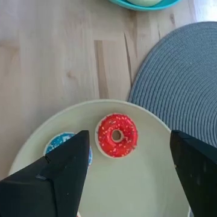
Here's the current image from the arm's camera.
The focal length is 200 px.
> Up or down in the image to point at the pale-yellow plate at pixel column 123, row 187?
down
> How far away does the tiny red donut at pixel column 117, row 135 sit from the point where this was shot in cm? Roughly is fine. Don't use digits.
twenty-three centimetres
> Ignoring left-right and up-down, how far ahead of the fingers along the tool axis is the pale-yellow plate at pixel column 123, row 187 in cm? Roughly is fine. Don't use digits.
nine centimetres
